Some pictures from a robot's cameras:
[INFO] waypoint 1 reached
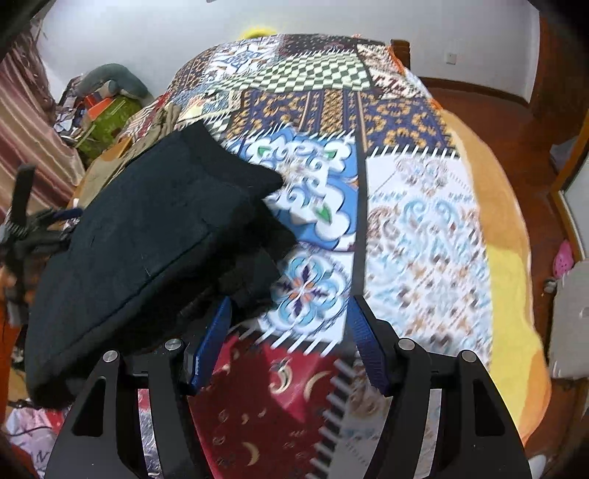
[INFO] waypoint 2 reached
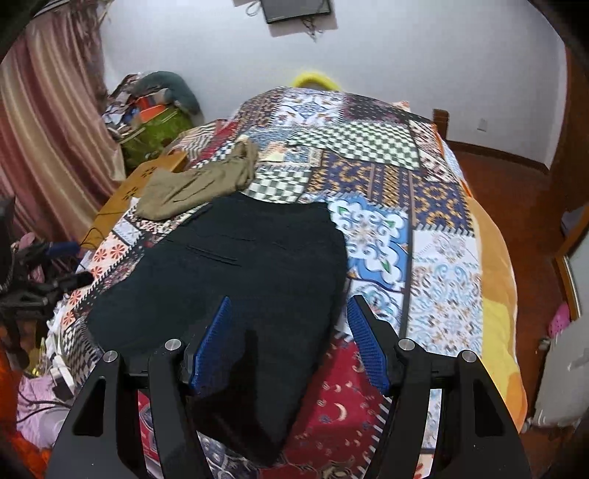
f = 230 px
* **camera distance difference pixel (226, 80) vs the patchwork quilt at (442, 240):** 100.4 centimeters
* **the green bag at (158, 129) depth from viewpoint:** 124.3 centimeters
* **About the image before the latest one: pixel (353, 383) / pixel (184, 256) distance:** 11.4 centimeters
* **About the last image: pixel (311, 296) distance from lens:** 17.7 centimeters
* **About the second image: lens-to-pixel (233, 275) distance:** 19.8 centimeters
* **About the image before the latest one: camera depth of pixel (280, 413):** 9.8 centimeters
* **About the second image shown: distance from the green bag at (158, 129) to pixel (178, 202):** 129.0 centimeters
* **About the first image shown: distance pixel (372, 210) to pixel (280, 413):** 15.0 centimeters
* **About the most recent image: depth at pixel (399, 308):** 20.9 centimeters
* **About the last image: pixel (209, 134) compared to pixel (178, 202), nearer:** pixel (178, 202)
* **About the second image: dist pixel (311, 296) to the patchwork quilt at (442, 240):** 20.1 centimeters
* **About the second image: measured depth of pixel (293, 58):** 106.9 centimeters
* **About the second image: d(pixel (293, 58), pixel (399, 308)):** 150.3 centimeters
